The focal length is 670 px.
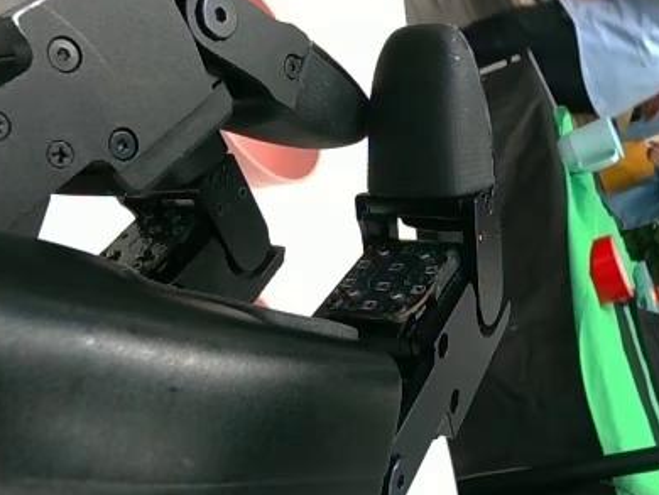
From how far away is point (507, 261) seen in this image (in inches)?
39.71

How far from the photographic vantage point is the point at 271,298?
418mm

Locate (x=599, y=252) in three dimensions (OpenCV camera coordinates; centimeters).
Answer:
(41.6, 0.9, 99.2)

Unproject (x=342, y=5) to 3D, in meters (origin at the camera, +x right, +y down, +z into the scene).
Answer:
(0.013, -0.242, 0.658)

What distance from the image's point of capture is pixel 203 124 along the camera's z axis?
0.093 m

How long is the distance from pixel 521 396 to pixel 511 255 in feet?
0.724

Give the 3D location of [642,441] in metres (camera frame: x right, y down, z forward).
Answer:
(0.423, 0.264, 0.869)

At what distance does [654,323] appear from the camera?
146.0cm

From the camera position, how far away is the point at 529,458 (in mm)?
858

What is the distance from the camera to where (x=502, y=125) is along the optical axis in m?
1.087

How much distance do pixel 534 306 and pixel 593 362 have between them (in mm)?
120

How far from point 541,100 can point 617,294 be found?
1.151ft

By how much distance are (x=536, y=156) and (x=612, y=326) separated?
0.984ft

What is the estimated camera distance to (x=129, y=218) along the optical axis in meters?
0.333

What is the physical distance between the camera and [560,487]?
81.1cm

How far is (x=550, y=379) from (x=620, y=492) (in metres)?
0.166

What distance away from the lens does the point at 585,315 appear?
36.05 inches
